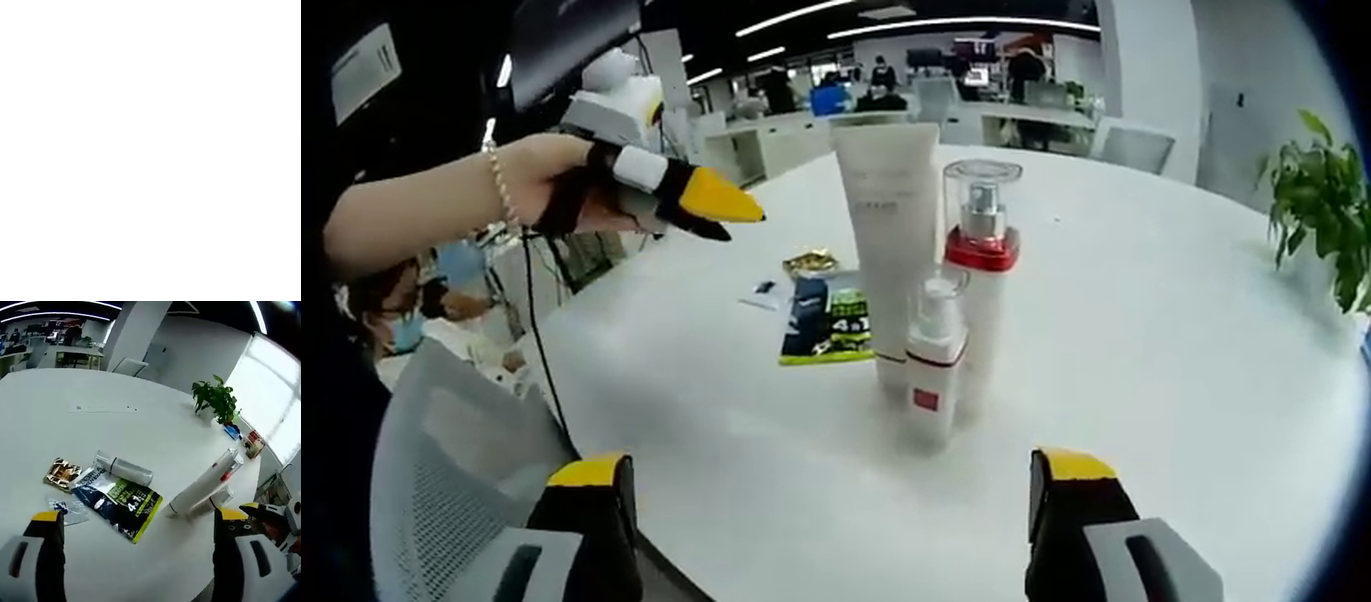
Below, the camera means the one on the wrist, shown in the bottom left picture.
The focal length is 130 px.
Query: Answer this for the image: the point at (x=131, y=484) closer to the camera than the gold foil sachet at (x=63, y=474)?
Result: no
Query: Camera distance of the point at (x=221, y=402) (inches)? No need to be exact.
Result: 29 in
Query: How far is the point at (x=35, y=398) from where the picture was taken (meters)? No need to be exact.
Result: 0.31 m
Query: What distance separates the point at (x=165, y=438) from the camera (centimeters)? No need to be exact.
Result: 46 cm
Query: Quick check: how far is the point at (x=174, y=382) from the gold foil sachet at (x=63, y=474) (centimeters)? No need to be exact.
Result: 303 cm
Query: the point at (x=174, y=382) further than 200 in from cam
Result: no
